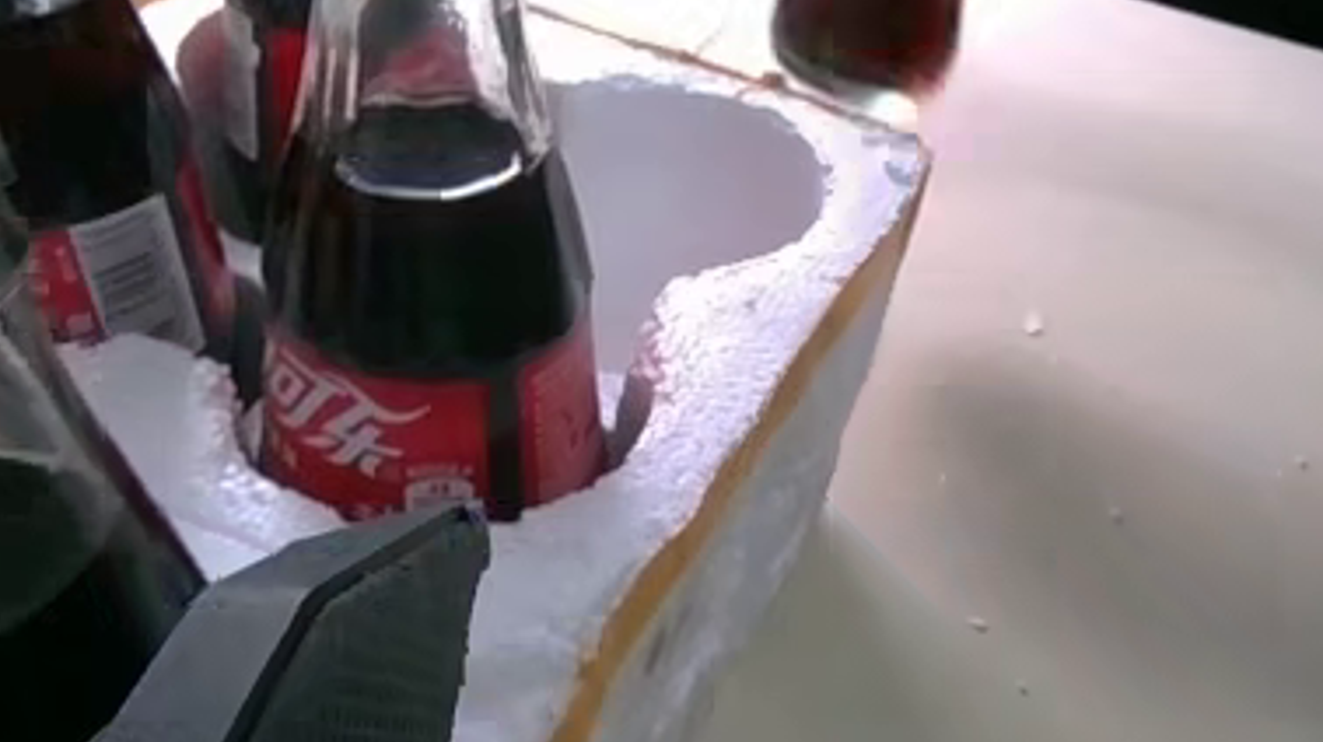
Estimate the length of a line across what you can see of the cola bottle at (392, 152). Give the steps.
True size ≈ 3.7 cm
Endpoints: (285, 152), (558, 152)
Apparent size = 558 − 285 = 273 px
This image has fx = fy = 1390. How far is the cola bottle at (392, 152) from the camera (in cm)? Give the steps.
Depth = focal length × true size / apparent size = 1390 × 3.7 / 273 = 18.8 cm
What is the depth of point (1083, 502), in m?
0.365
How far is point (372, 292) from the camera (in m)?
0.185
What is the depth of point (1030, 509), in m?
0.360
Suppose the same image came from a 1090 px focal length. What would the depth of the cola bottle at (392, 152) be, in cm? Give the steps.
Depth = focal length × true size / apparent size = 1090 × 3.7 / 273 = 14.8 cm
